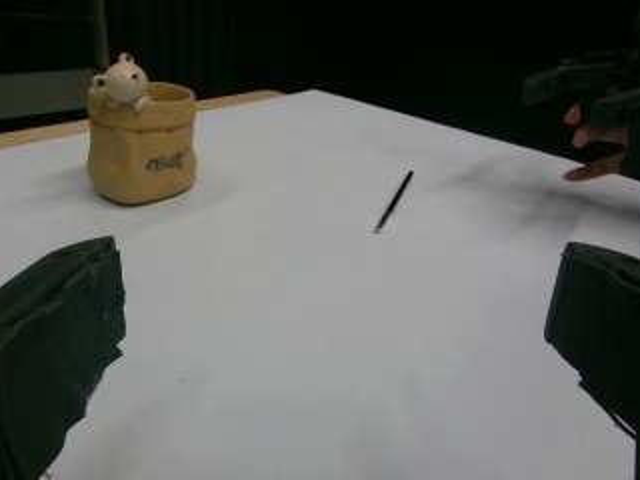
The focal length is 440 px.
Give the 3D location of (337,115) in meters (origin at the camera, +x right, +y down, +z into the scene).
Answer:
(0.024, -0.184, 0.642)

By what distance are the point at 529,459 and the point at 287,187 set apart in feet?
0.919

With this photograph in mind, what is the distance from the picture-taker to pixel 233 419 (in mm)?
184

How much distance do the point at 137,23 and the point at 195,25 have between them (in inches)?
13.78

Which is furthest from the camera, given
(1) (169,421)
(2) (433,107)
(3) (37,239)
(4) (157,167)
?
(2) (433,107)

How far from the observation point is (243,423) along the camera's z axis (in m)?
0.183

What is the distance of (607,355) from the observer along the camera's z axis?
8.3cm

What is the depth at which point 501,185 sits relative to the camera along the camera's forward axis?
1.592 ft

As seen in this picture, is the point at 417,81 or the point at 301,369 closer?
the point at 301,369

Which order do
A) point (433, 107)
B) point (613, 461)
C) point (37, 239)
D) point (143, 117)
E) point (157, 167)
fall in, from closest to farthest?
1. point (613, 461)
2. point (37, 239)
3. point (143, 117)
4. point (157, 167)
5. point (433, 107)

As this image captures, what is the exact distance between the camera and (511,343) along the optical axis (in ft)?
0.848

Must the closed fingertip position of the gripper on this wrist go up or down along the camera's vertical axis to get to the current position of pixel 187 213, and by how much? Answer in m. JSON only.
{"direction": "up", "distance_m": 0.028}

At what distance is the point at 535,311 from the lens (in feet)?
0.951

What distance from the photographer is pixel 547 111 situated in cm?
118.1

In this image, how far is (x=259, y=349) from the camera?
22.1cm

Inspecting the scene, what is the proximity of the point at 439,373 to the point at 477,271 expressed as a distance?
0.116 metres

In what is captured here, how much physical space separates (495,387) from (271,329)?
0.391 ft

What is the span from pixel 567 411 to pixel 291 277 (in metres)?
0.165

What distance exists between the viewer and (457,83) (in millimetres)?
1294

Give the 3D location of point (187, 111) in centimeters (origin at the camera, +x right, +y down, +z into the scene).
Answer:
(-10.1, -9.8, 32.3)

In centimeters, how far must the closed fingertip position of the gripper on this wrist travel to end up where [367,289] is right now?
17.2

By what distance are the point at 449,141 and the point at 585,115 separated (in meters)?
0.196

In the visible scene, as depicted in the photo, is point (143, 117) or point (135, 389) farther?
point (143, 117)

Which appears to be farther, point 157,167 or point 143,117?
point 157,167

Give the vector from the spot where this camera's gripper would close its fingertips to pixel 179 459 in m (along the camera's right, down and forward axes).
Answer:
(-0.058, 0.078, 0.051)

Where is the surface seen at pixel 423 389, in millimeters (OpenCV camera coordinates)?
(51, 74, 217)

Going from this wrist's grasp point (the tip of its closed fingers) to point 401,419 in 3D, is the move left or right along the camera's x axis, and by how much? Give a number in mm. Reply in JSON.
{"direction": "right", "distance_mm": 34}
